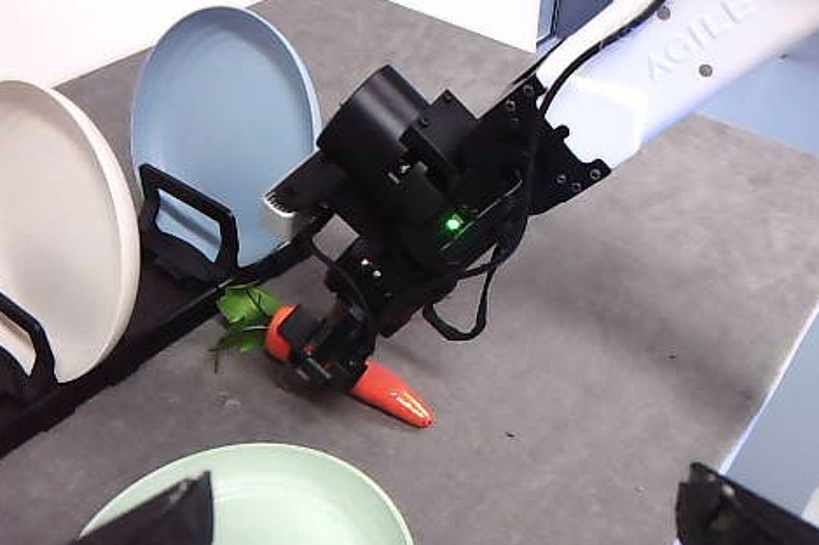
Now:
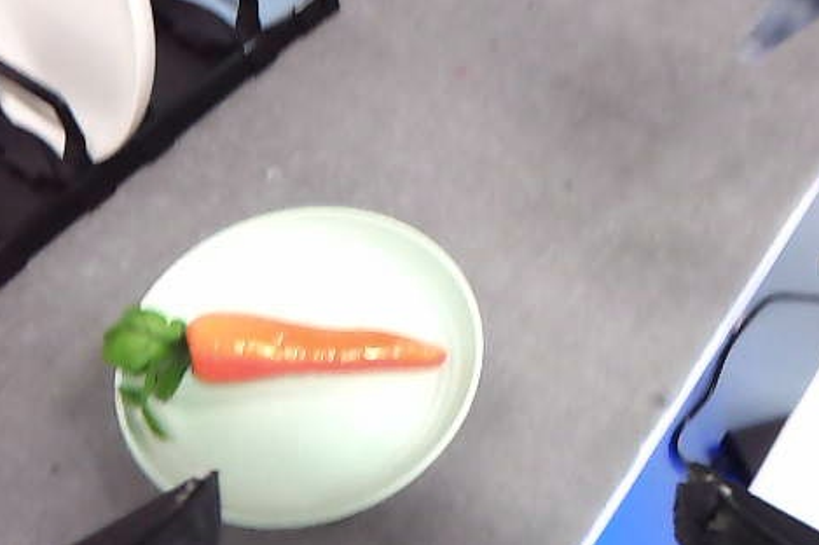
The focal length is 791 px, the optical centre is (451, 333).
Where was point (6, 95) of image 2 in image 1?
out of view
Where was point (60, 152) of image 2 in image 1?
[27, 372]
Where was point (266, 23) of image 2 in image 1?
[243, 265]
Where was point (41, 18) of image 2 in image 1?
[32, 251]
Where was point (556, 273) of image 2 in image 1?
[494, 521]
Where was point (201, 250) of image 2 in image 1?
[151, 480]
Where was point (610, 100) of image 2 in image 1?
[551, 357]
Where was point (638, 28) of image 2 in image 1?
[577, 294]
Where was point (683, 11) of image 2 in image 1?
[617, 282]
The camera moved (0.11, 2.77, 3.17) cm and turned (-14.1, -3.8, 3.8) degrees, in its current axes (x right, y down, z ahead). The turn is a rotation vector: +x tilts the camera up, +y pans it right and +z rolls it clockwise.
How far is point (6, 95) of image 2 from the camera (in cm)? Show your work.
In image 1: out of view, so can't triangulate
Depth by eye: about 53.8 cm
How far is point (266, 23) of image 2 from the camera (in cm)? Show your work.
In image 1: (243, 265)
Lens distortion: small
Without the rotation = (243, 265) rotated by (14.1, 3.8, -3.8) degrees = (279, 76)
Parallax in y = 76 - 23 = 53 px
Pixels from centre = 76 - 333 = -257 px
Depth = (focal length * move down - pixels from centre * move ahead) / parallax = (791 * 2.77 - (-257) * 3.17) / 53 = (2191.07 - (-814.69)) / 53 = 3005.76 / 53 = 56.7 cm
